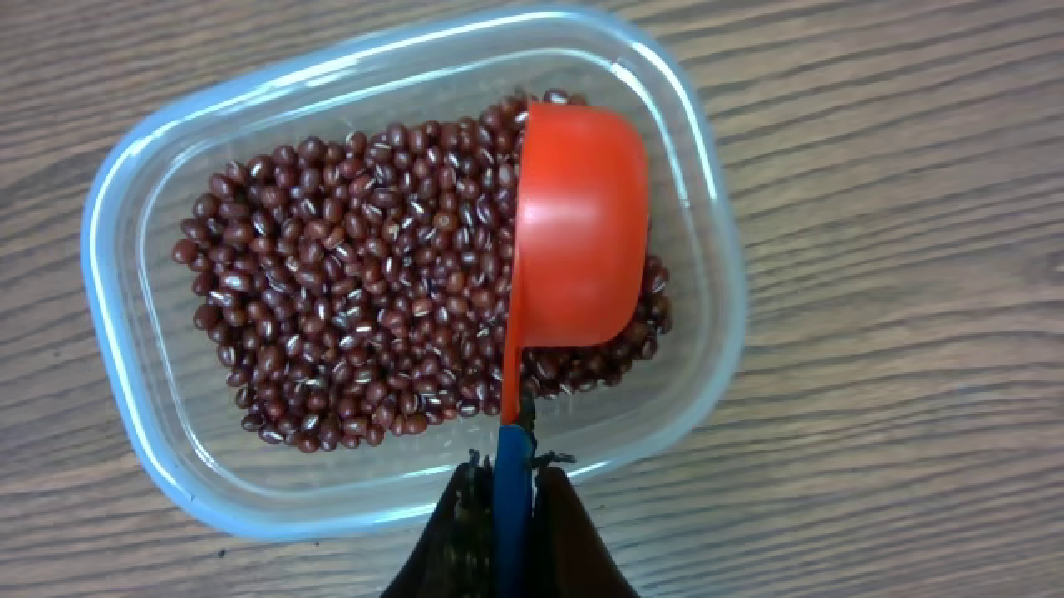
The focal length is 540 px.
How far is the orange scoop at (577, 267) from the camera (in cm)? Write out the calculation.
Physical size: about 2.9 cm
Endpoints: (515, 263), (641, 273)
Apparent size = sqrt((641 - 515)^2 + (273 - 263)^2) = 126 px
Depth = focal length * physical size / apparent size = 540 * 2.9 / 126 = 12.4 cm
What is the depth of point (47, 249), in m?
0.208
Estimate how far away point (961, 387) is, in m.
0.200
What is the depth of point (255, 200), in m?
0.155
